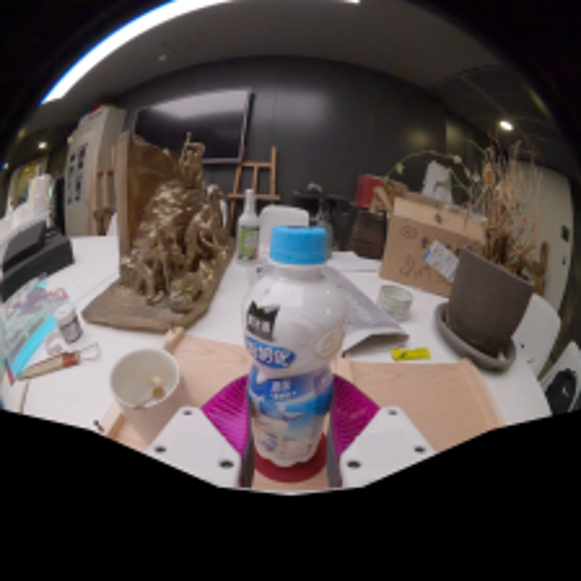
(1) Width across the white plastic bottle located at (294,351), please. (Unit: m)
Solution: 0.045 m
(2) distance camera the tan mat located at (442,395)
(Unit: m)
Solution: The tan mat located at (442,395) sits about 0.272 m away.
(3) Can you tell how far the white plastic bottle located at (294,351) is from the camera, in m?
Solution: Depth: 0.096 m.
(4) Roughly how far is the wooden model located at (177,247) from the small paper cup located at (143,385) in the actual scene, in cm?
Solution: They're about 27.6 cm apart.
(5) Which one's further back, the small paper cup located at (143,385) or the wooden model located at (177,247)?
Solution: the wooden model
